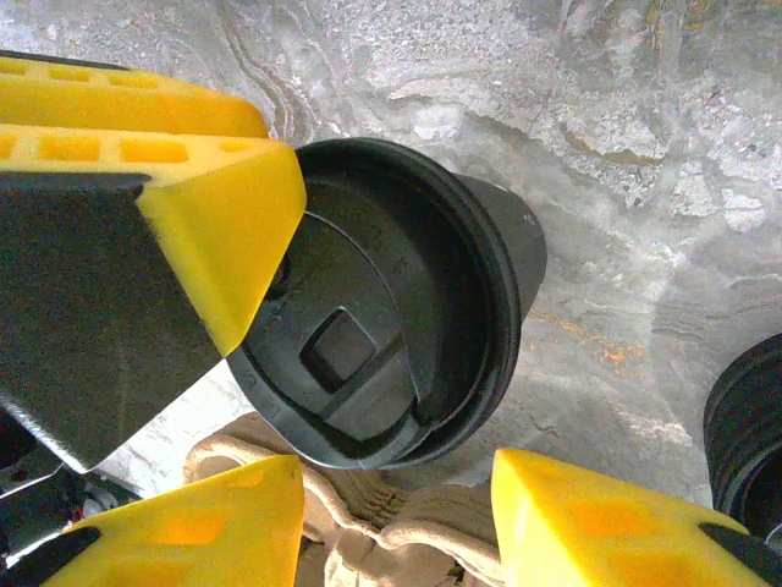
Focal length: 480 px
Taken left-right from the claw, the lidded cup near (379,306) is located 0.4 centimetres to the left.
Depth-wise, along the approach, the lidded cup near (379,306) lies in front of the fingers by 2.1 centimetres.
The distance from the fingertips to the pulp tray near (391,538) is 11.6 centimetres.
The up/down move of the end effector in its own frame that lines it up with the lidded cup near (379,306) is 2.6 centimetres up.
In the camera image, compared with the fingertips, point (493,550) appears lower.
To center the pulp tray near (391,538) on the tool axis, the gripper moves 0.1 centimetres to the left and 9.9 centimetres down.
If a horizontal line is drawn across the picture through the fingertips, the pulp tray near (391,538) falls below it.
